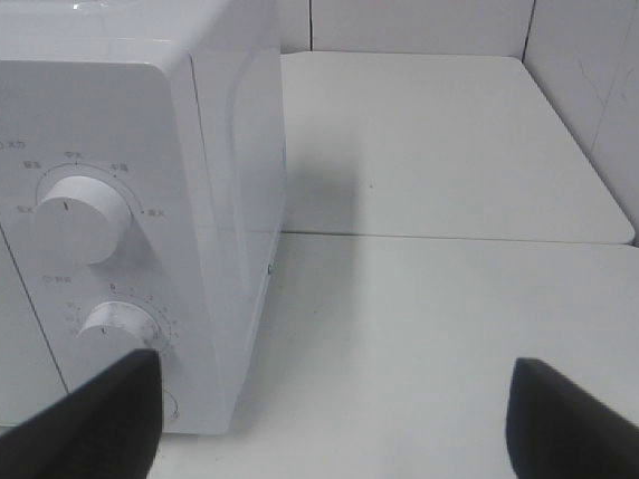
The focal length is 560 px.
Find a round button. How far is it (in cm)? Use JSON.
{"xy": [84, 218], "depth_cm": 24.3}
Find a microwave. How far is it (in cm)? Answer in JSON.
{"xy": [135, 175], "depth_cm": 24.9}
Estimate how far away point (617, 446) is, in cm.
8.5
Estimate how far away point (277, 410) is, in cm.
38.9
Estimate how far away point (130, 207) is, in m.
0.259
